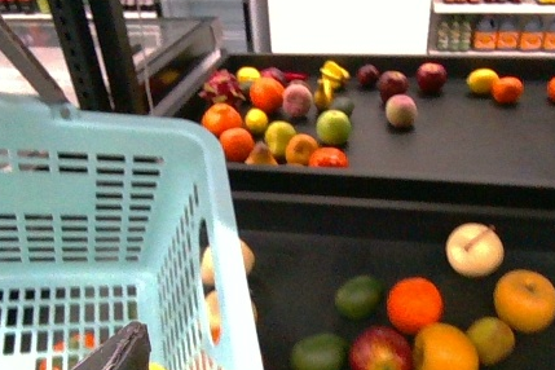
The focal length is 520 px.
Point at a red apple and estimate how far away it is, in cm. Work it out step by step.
Location: (380, 360)
Edges: (349, 359), (412, 359)
Size in the image = 412 - 349 = 63 px
Actual size ≈ 8.0 cm
Depth = focal length * actual size / size in the image = 520 * 8.0 / 63 = 66.0 cm
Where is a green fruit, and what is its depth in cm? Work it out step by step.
Location: (317, 356)
Edges: (291, 366), (347, 347)
Size in the image = sqrt((347 - 291)^2 + (366 - 347)^2) = 59 px
Actual size ≈ 8.1 cm
Depth = focal length * actual size / size in the image = 520 * 8.1 / 59 = 71.4 cm
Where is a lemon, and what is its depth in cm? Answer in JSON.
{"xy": [481, 79], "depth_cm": 149.3}
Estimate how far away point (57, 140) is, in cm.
41.7
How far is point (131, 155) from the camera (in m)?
0.440
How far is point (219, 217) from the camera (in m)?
0.400
